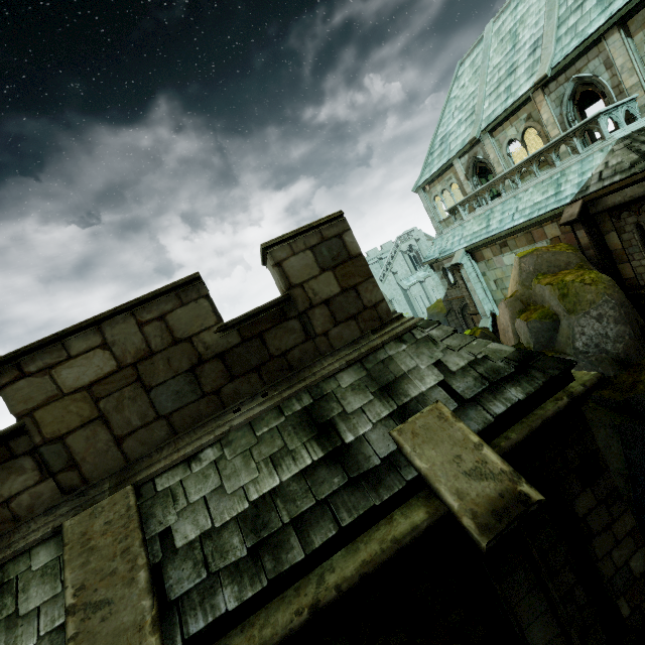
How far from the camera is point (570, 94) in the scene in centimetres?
1436

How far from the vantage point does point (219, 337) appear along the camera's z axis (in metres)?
4.49

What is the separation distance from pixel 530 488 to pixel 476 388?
1.29 metres

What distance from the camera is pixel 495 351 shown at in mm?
4602

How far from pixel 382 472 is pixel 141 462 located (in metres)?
3.04

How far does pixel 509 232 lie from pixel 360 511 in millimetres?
16742

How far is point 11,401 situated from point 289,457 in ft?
11.2

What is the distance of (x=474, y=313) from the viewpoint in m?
21.5

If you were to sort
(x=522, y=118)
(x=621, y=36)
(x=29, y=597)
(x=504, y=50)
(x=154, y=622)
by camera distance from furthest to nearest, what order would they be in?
(x=504, y=50), (x=522, y=118), (x=621, y=36), (x=29, y=597), (x=154, y=622)

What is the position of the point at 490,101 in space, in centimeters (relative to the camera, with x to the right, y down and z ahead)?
(951, -1254, 1828)

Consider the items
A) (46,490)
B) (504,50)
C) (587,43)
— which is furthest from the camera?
(504,50)

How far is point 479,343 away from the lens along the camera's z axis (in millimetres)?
4719

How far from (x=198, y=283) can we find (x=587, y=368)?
13336 mm

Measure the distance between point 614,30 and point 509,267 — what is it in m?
9.66

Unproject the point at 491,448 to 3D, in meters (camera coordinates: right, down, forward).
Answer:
(1.92, 1.44, 3.66)

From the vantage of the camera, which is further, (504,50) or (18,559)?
(504,50)

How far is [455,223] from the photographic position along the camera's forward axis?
20.7m

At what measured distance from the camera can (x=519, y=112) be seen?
651 inches

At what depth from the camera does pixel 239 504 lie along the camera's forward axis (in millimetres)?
3730

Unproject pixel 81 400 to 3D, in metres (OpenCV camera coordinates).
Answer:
(-3.03, 0.98, 4.04)

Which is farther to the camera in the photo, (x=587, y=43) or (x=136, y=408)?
(x=587, y=43)

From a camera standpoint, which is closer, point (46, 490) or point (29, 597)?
point (29, 597)

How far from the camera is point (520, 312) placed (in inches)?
552
